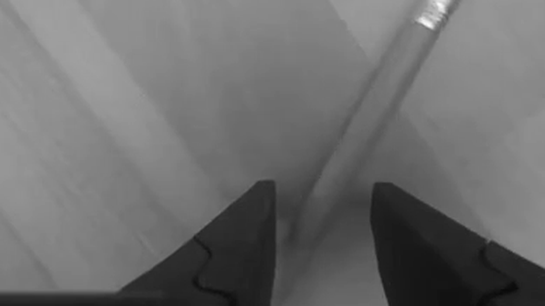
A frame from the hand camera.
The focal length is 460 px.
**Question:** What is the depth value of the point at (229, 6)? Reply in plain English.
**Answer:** Looking through the camera, the point at (229, 6) is about 100 mm away.

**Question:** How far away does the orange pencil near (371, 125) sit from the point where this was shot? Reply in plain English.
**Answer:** The orange pencil near (371, 125) sits 101 mm from the camera.

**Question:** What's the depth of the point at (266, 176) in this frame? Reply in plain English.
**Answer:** The camera's distance to the point at (266, 176) comes out to 106 mm.

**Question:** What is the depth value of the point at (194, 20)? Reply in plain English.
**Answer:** Looking through the camera, the point at (194, 20) is about 100 mm away.

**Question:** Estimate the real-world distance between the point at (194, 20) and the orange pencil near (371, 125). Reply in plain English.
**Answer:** Measured point to point, the point at (194, 20) and the orange pencil near (371, 125) are 46 mm apart.

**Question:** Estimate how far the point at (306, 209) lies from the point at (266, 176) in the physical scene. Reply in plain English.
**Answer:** The distance from the point at (266, 176) to the point at (306, 209) is 12 mm.

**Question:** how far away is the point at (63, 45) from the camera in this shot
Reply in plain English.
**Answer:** The point at (63, 45) sits 101 mm from the camera.

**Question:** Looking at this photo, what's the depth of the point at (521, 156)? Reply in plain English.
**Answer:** Measured from the camera, the point at (521, 156) is 105 mm away.

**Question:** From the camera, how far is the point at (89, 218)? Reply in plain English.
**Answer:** From where the picture was taken, the point at (89, 218) is about 106 mm away.

